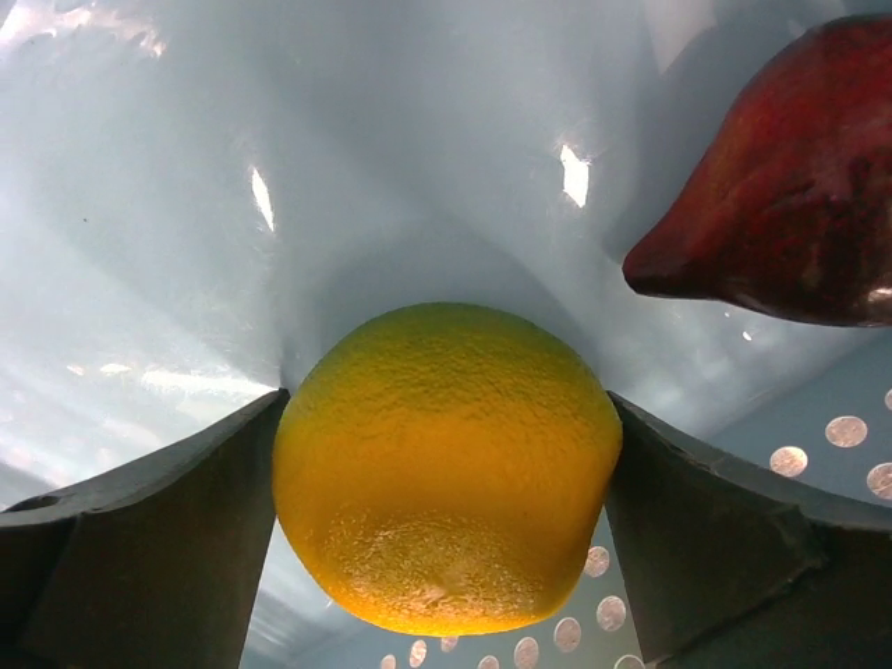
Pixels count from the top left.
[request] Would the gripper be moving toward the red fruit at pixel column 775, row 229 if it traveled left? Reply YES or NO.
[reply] NO
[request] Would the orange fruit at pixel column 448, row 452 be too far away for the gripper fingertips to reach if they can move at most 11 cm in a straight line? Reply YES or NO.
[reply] NO
